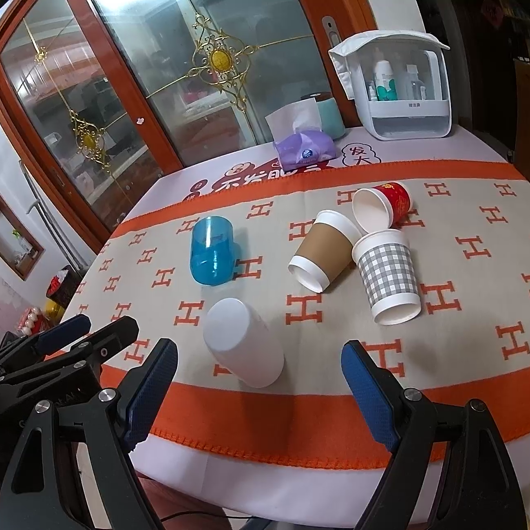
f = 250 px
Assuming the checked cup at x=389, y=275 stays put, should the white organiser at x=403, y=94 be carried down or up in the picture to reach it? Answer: down
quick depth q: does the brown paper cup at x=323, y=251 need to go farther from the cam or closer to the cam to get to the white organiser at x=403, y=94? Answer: farther
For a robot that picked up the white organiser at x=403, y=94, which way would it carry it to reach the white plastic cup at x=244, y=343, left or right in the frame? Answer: left
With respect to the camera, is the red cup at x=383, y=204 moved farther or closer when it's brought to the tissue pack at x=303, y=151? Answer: farther
